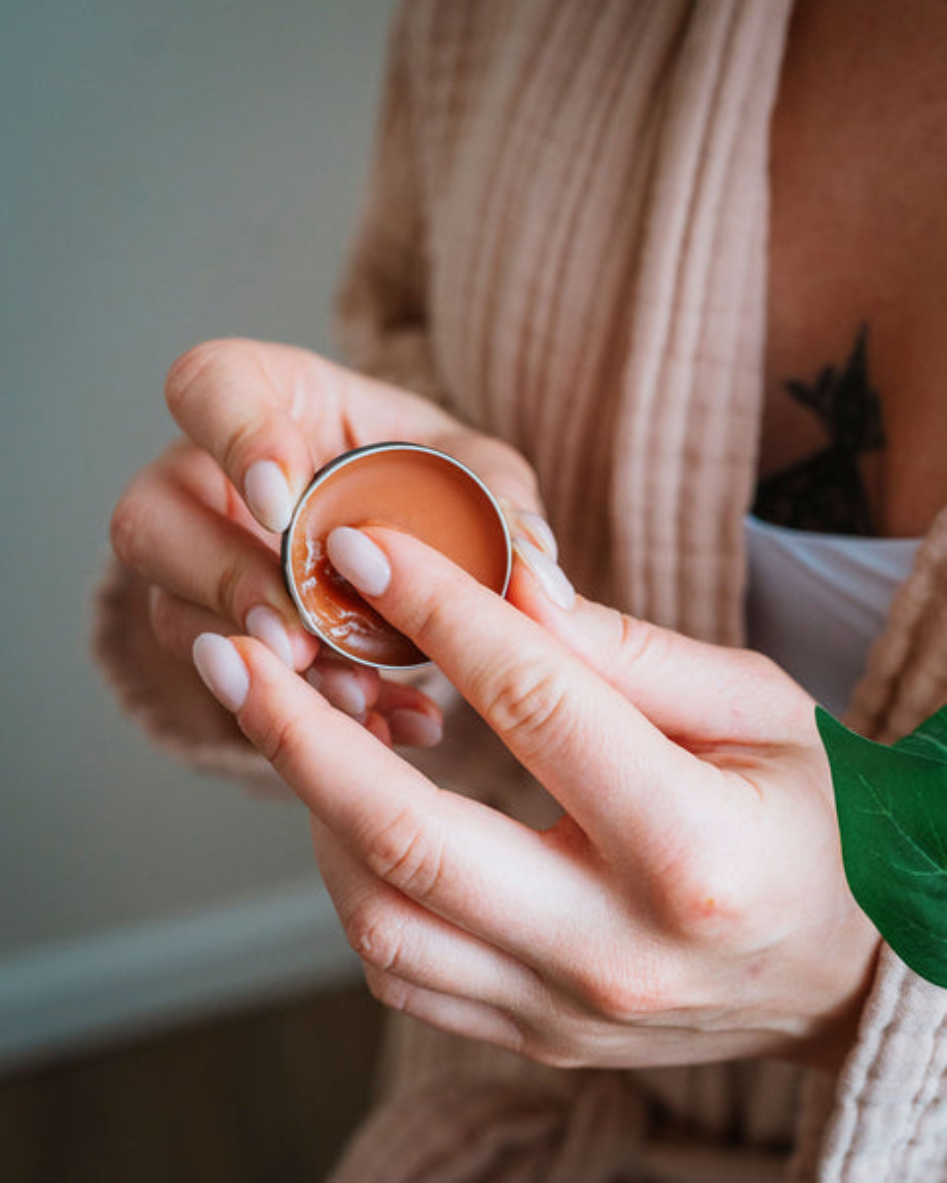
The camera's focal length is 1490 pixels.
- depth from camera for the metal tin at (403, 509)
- Maybe 0.263 meters.
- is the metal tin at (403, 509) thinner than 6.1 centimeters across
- yes
